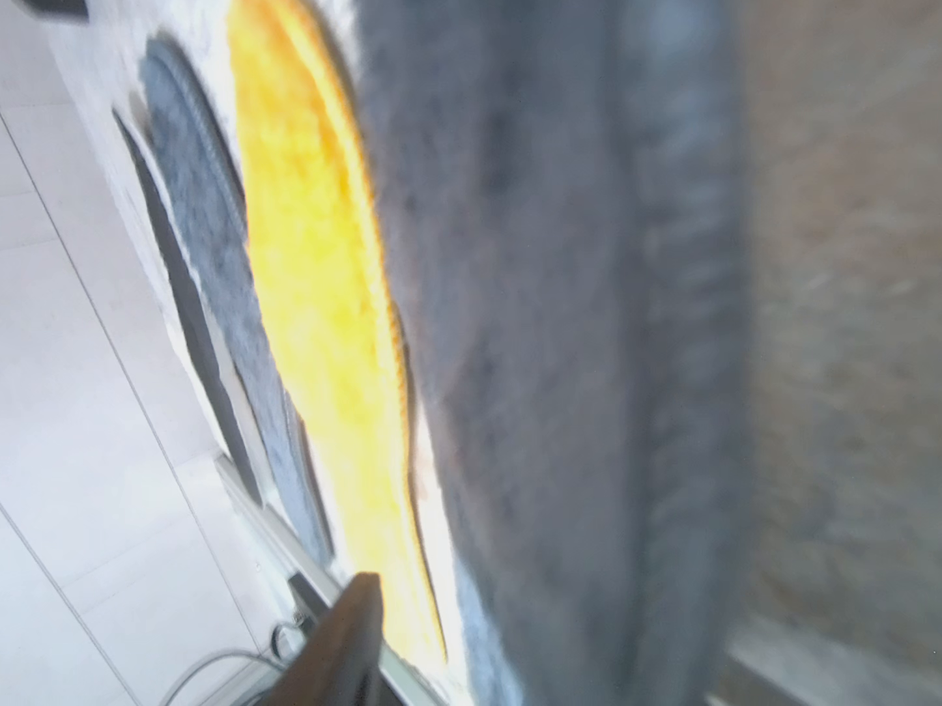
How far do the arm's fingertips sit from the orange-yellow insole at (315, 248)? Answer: Approx. 8.8 centimetres.
